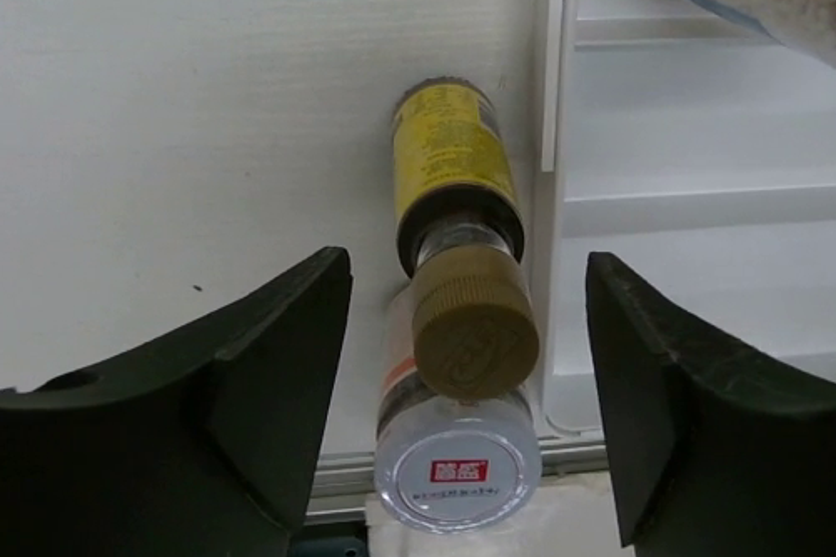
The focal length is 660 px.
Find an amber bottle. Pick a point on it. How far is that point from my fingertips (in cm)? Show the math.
Where the fingertips would meet: at (464, 265), depth ≈ 14.9 cm
Amber bottle: at (453, 185), depth ≈ 18.0 cm
Ahead = object depth - fingertip depth = 18.0 - 14.9 = 3.1 cm
Right of the fingertips ≈ -0.4 cm
Down from the fingertips ≈ -1.8 cm
Straight-line distance = √(ahead² + right² + down²) = √(3.1² + (-0.4)² + (-1.8)²) = 3.6 cm
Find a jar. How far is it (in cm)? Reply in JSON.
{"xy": [459, 472], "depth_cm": 23.5}
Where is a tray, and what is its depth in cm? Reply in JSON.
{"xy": [733, 252], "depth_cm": 31.7}
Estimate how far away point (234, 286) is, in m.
0.300
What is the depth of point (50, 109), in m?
0.257
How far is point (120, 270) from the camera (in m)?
0.290
